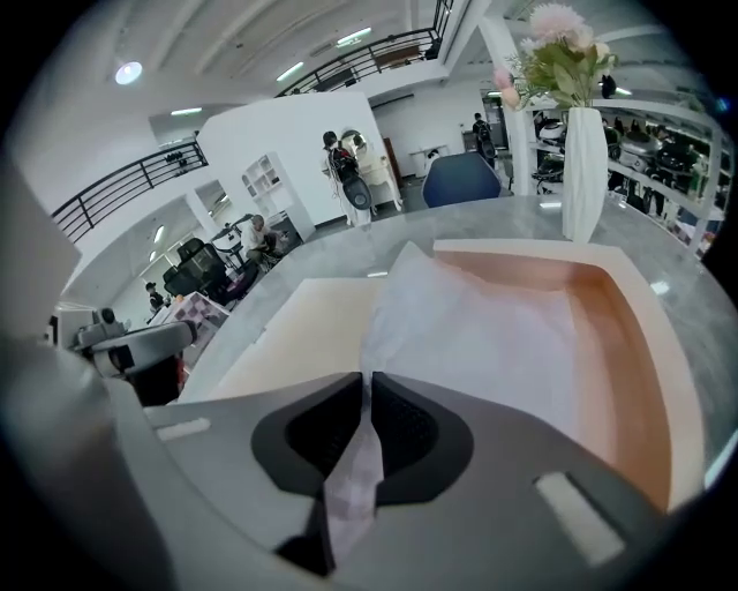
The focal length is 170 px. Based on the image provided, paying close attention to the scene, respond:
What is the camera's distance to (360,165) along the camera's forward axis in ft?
8.775

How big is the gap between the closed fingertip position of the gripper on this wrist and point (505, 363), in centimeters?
12.0

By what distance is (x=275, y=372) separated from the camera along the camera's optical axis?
0.213 metres

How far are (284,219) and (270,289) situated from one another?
128.25 inches

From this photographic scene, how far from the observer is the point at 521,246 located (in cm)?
14.7

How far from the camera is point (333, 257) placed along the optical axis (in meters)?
0.434

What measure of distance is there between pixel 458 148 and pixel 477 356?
5.921 m

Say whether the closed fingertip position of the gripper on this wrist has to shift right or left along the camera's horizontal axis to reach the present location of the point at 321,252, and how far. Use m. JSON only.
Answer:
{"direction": "left", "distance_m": 0.138}

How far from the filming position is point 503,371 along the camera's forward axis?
11.3cm

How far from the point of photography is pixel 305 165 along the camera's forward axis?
9.508ft

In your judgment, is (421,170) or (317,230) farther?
(421,170)

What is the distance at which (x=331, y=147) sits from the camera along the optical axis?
1.839 metres

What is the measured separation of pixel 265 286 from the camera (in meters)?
0.468

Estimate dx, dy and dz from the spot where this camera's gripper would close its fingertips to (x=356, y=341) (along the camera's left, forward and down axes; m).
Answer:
(0.009, 0.104, 0.014)

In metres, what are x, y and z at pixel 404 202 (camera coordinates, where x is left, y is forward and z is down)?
(-0.663, 3.110, -1.628)

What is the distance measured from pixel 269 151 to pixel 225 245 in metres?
2.088

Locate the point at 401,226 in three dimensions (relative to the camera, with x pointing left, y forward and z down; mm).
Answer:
(-85, 438, -159)

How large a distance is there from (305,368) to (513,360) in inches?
8.86

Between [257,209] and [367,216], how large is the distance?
285.0cm

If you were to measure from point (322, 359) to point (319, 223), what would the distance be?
4023 millimetres

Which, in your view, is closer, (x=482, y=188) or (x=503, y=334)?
(x=503, y=334)

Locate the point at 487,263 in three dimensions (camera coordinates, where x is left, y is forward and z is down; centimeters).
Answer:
(-13.4, 17.5, -2.7)

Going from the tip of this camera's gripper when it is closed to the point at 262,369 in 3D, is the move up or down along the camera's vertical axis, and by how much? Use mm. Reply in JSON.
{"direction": "down", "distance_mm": 71}

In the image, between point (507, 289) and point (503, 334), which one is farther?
point (507, 289)

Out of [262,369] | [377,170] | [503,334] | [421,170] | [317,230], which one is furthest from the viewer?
[421,170]

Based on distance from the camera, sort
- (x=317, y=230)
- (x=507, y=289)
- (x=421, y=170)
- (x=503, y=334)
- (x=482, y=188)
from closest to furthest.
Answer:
(x=503, y=334), (x=507, y=289), (x=482, y=188), (x=317, y=230), (x=421, y=170)

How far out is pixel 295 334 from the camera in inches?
10.24
